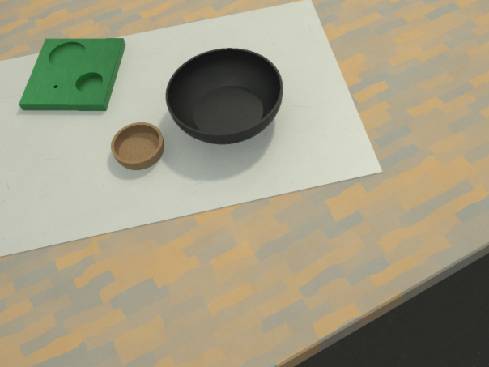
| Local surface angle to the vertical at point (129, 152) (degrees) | 90 |
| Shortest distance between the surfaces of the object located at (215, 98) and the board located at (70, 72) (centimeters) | 8.4 |
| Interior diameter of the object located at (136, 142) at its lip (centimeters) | 4.9 |
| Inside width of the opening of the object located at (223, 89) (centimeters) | 12.0 |
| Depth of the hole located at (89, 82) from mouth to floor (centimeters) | 0.7 |
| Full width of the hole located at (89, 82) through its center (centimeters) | 3.2 |
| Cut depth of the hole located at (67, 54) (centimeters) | 0.4 |
